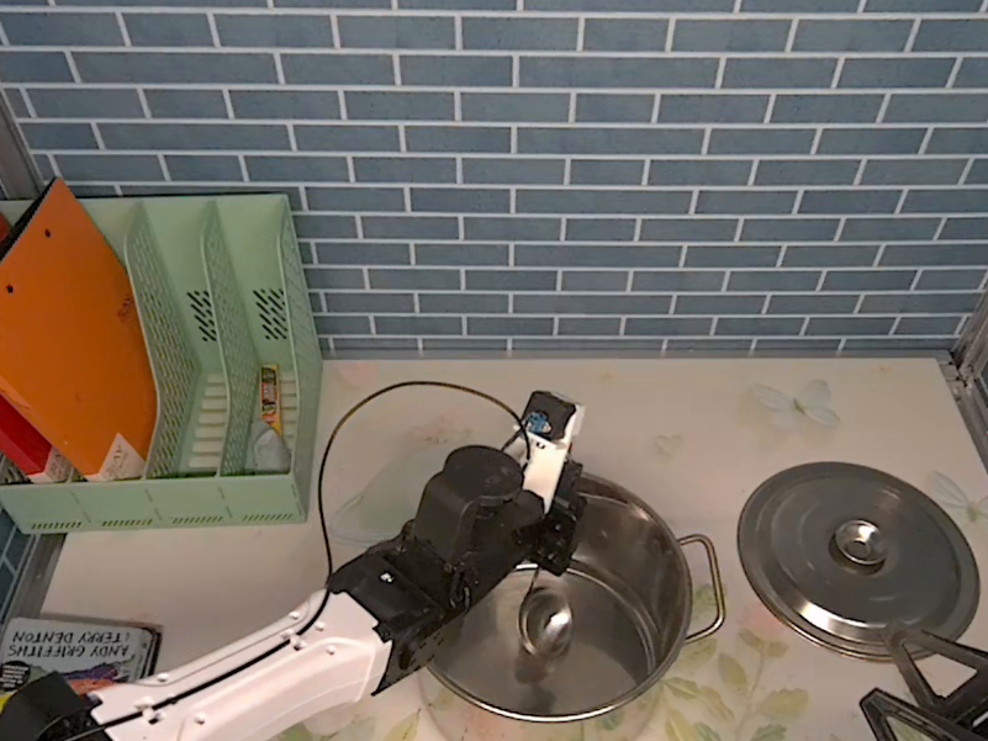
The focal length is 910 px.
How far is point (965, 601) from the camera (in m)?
1.002
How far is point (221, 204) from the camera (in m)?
1.018
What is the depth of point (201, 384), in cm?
119.3
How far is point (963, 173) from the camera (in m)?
1.058
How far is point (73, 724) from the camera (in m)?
0.459
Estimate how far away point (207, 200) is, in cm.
101.8
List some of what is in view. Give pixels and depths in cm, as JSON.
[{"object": "steel pot lid", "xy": [857, 561], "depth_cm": 100.8}, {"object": "green file organizer", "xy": [227, 305], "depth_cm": 111.4}, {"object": "orange folder", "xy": [58, 323], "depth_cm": 102.6}]
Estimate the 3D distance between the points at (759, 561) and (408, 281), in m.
0.552
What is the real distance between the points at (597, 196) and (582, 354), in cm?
26.1
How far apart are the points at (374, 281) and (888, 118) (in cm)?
63.4
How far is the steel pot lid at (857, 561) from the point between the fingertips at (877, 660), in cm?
48.3
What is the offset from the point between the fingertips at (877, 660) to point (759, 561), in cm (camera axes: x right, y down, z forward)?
6.2, 0.7, 47.9
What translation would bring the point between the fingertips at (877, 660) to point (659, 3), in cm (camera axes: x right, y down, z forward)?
-7.5, -56.5, 34.5
